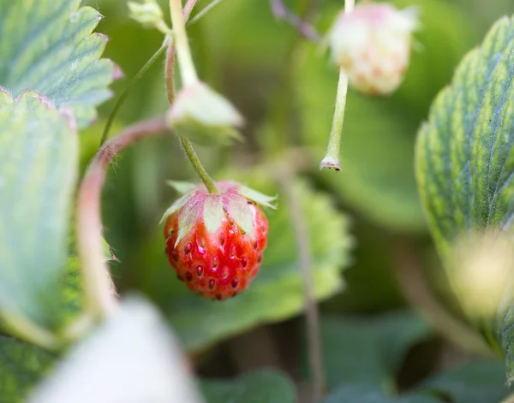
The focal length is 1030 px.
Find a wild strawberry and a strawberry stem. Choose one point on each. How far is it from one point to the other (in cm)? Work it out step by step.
Wild strawberry: pixel (217, 239), depth ≈ 12.7 cm
Strawberry stem: pixel (93, 219), depth ≈ 9.8 cm
Offset in the image plane ≈ 1.1 cm
Depth offset = 12.7 − 9.8 = 2.9 cm
Distance = √(offset in the image plane² + depth offset²) = √(1.1² + 2.9²) = 3.1 cm
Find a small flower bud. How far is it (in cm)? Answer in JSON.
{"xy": [204, 115], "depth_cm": 10.2}
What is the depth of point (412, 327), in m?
0.179
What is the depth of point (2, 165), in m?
0.101
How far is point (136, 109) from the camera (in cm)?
18.9
